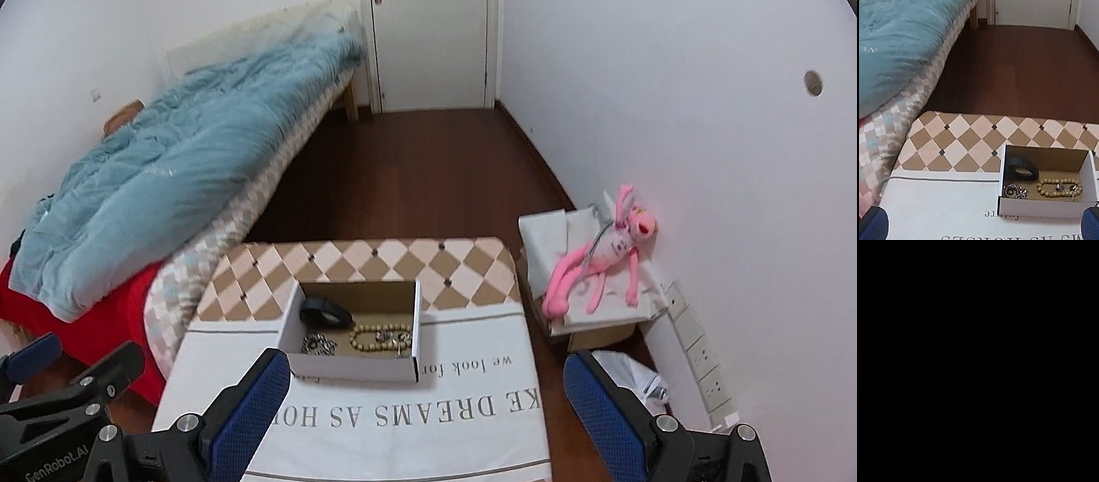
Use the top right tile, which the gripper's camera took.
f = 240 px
Could you estimate how far the small white cardboard box at (1045, 208) is from the camera (centimeters)? A rough figure will do. Return JSON.
=> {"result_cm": 38}
What's the z-distance of the spot at (1049, 52) from the camera (centimeters)? A rough figure will do. Return JSON.
=> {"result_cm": 188}
Let me check the distance from the small white cardboard box at (1045, 208) to the spot at (1069, 207). Report lengths in centimeters. A rough figure will do. Return JSON.
=> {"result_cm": 4}
Estimate the extra distance from the camera to the spot at (989, 74) compared with the spot at (861, 13). Report lengths in centimeters. A rough figure will do. Return JSON.
=> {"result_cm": 42}
What distance is the spot at (867, 125) from the camera at (centimeters)? A rough figure will do. Return JSON.
=> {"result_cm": 56}
